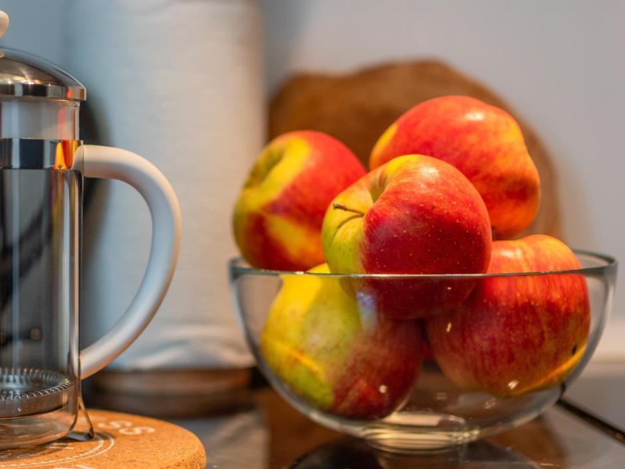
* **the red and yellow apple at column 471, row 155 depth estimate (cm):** 75.6
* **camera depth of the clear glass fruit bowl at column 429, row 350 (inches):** 28.9
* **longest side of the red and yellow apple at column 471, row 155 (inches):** 3.3
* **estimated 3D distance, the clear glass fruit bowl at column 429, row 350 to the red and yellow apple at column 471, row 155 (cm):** 10.7
